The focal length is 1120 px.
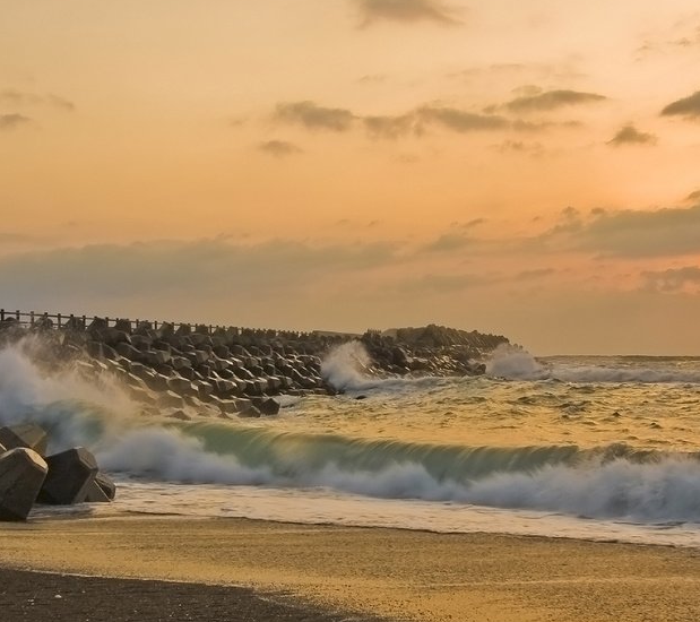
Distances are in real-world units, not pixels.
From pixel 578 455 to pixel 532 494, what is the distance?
67.2 inches

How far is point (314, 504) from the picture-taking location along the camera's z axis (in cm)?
1309

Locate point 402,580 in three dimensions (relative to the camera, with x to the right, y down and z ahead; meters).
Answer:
(0.34, 1.78, 7.36)

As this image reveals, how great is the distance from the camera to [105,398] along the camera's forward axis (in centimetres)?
2514

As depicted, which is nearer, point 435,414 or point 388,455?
point 388,455

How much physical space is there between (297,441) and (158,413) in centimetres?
911

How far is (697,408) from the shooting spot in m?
26.4

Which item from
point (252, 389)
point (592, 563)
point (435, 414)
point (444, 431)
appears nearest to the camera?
point (592, 563)

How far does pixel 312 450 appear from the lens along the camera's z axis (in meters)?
16.6

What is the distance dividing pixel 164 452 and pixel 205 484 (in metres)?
1.68

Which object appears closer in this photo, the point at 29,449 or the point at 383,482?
the point at 29,449

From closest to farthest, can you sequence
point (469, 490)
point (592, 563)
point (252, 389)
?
1. point (592, 563)
2. point (469, 490)
3. point (252, 389)

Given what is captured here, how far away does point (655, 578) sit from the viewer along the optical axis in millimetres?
7840

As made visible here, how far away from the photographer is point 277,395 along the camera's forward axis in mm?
40404

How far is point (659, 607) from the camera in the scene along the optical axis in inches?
260

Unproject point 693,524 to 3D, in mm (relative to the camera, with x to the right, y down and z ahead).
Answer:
(3546, 2200, 11489)

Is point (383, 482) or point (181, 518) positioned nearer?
point (181, 518)

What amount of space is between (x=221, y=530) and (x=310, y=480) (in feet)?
18.0

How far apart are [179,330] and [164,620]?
141ft

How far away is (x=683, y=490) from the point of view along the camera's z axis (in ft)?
40.4

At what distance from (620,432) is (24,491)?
12769mm

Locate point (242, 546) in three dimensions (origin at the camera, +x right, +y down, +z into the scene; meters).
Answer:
(-0.87, 1.92, 9.08)

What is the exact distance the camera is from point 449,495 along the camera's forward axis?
45.8 ft
